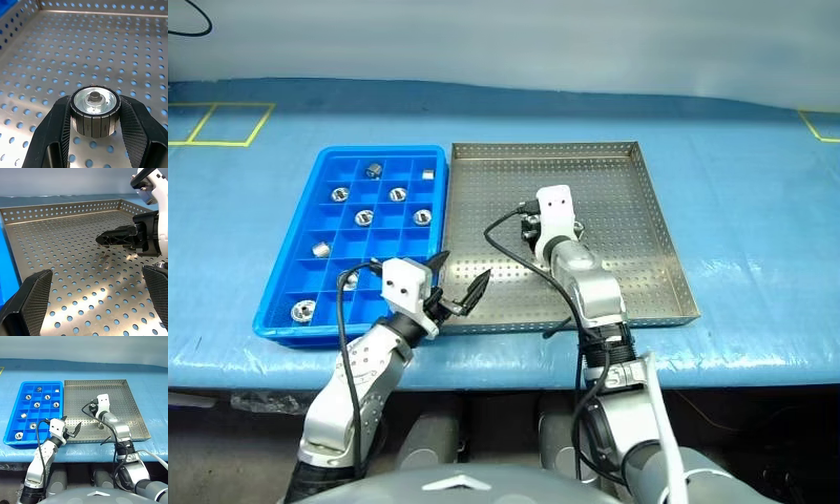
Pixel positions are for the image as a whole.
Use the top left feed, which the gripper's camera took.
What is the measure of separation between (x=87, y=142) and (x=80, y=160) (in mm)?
17

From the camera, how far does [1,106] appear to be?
0.166 m

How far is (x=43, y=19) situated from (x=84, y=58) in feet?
0.469

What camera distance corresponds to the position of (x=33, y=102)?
0.547 ft

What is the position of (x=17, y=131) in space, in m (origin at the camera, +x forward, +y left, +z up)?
(0.147, 0.072, -0.052)

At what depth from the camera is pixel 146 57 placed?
8.17 inches

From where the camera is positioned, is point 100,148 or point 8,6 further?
point 8,6

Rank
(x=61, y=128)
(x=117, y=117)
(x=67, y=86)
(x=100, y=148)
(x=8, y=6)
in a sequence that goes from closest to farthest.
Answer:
(x=61, y=128) → (x=117, y=117) → (x=100, y=148) → (x=67, y=86) → (x=8, y=6)

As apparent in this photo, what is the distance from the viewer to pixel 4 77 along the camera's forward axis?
0.194 meters

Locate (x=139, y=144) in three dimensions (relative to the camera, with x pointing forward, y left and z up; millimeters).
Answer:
(66, -26, -28)

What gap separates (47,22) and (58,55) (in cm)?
10.1

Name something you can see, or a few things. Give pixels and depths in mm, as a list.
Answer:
- metal roller [95,110]: 89 mm

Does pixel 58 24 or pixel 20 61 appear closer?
pixel 20 61

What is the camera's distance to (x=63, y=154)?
63 millimetres

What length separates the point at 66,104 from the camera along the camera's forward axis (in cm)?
8.3

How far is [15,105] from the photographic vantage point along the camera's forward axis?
166 millimetres

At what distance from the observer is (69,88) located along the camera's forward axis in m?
0.178

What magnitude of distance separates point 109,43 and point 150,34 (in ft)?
0.232
